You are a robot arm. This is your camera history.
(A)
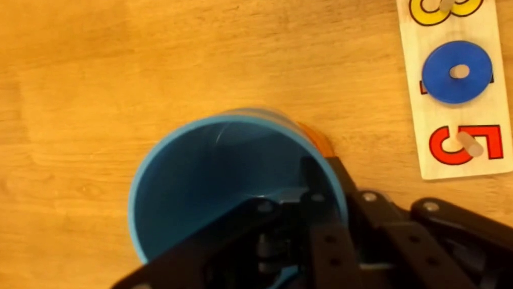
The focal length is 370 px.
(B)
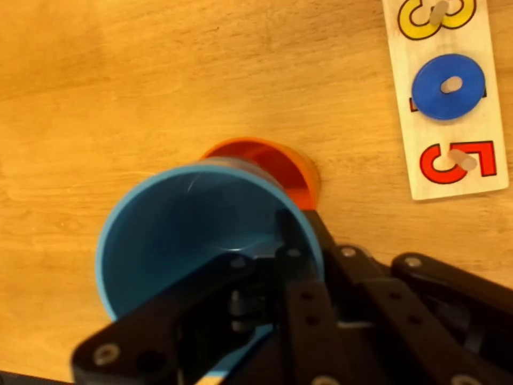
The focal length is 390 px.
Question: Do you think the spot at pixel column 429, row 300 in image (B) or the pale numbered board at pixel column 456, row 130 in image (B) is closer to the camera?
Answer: the spot at pixel column 429, row 300 in image (B)

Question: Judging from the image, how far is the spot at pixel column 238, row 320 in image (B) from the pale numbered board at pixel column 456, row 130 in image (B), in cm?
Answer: about 19.5 centimeters

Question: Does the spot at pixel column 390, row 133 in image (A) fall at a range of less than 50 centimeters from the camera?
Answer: yes

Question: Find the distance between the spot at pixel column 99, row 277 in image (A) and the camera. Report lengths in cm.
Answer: about 38.8 centimeters

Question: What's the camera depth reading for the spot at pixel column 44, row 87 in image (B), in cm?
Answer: about 35.0 centimeters

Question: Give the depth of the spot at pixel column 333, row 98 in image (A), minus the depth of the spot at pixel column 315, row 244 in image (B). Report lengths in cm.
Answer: 13.7 centimeters

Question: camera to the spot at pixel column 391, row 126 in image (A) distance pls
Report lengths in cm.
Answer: about 25.8 centimeters

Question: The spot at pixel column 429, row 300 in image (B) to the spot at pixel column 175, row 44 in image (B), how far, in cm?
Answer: about 26.3 centimeters

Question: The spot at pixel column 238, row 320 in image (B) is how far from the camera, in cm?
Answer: about 12.0 centimeters

